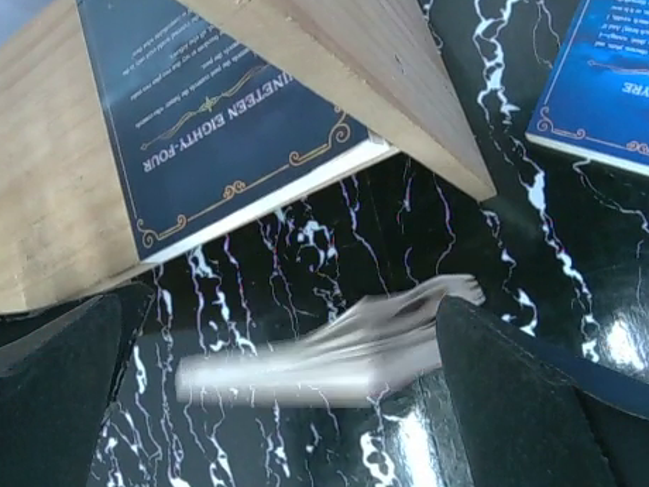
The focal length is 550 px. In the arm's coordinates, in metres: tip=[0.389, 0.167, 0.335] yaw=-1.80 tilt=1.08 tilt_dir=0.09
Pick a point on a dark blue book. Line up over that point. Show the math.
Dark blue book: pixel (219, 137)
Going straight down, the gripper lands at: (495, 306)
Offset right in the picture ≈ -0.083 m
Offset up in the picture ≈ 0.084 m
Picture right, in the arm's axes = (cos(yaw), sin(yaw)) = (cos(-1.80), sin(-1.80)) = (-0.227, -0.974)
Picture up, in the arm's axes = (-sin(yaw), cos(yaw)) = (0.974, -0.227)
Move = offset right × picture right + offset up × picture up = -0.083 × (-0.227, -0.974) + 0.084 × (0.974, -0.227) = (0.101, 0.062) m
Target = tip + move = (0.389, 0.167) + (0.101, 0.062) = (0.490, 0.229) m
Distance to move = √(0.101² + 0.062²) = 0.119 m
Lined up already (within 0.02 m)? 0.119 ≥ 0.02, so no
